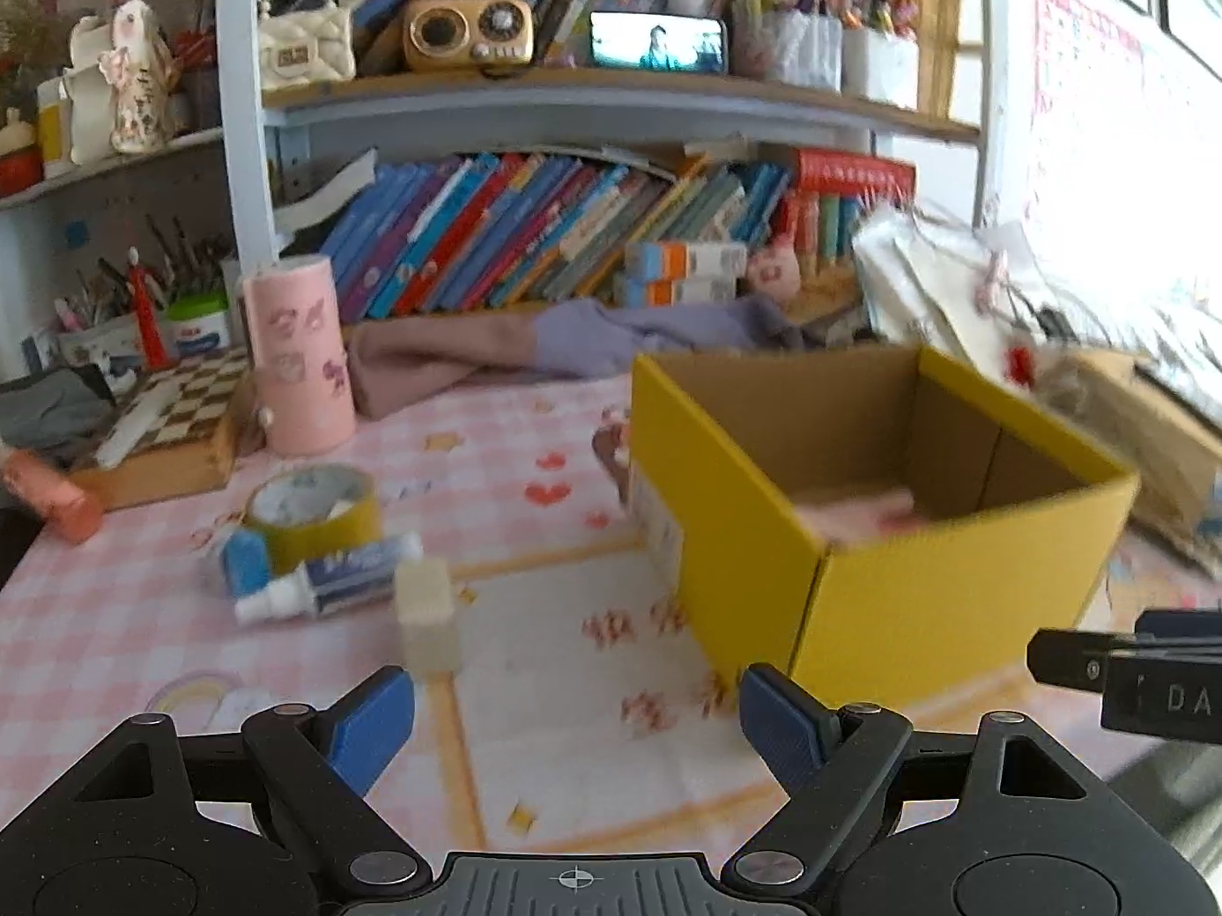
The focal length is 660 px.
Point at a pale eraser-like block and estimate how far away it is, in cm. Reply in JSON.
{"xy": [426, 609], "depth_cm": 31.2}
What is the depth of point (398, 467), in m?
0.516
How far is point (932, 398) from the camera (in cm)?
43.9
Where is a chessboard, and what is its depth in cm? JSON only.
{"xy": [187, 451], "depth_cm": 46.6}
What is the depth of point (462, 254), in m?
0.725
